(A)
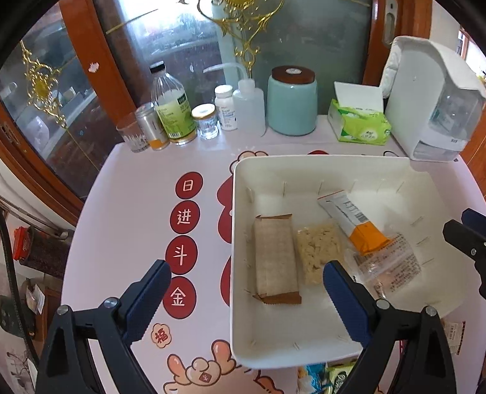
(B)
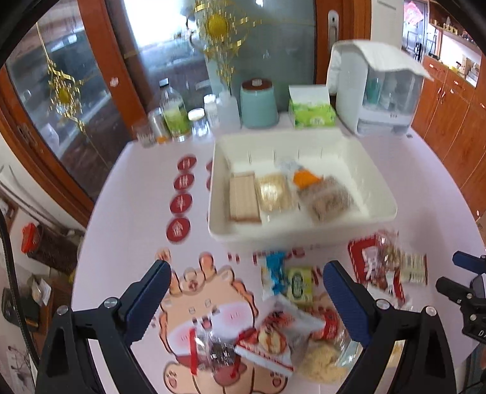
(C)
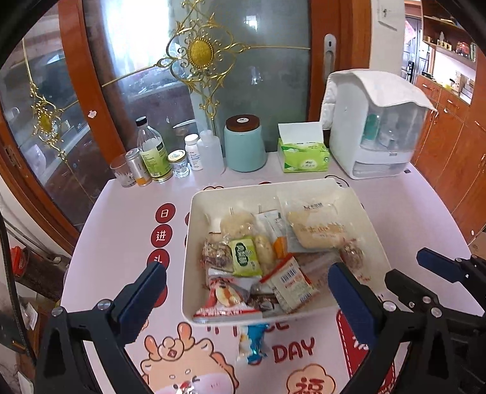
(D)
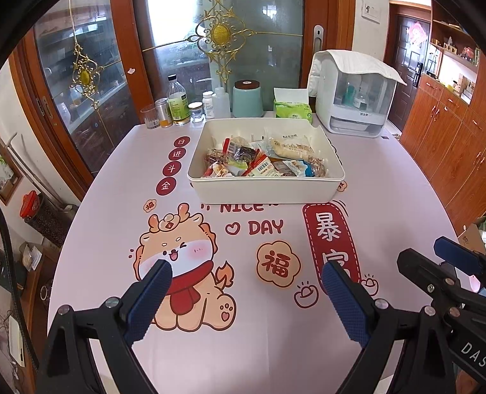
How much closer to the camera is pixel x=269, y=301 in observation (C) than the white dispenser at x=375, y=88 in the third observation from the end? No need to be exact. 109 millimetres
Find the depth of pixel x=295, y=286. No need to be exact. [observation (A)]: 226 millimetres
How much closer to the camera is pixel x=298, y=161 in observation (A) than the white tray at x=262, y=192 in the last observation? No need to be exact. 131 millimetres
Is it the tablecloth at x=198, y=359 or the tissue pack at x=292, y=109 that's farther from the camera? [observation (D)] the tissue pack
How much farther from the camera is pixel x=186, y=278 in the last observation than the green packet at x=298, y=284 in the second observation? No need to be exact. 45 millimetres
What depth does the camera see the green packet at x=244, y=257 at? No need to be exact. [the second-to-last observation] 312 millimetres
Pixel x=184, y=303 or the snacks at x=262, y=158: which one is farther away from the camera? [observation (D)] the snacks at x=262, y=158
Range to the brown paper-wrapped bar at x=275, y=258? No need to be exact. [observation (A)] 247 millimetres
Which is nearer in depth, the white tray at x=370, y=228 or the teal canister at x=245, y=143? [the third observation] the white tray
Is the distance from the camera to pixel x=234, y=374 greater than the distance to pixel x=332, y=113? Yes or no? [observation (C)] no
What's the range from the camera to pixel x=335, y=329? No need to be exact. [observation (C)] 245 millimetres
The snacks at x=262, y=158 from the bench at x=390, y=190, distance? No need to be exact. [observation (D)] 373 millimetres
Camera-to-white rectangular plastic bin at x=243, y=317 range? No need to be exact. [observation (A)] 170 millimetres
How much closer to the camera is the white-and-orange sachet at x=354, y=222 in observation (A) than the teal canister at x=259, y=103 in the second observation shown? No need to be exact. 267 millimetres
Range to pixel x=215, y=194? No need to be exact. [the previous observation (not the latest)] 377 millimetres
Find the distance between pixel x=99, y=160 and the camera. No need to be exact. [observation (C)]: 1370 millimetres
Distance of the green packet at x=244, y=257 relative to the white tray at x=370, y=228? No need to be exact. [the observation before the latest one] 224 millimetres
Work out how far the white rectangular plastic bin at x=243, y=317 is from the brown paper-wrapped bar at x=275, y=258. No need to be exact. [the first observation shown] 96 millimetres
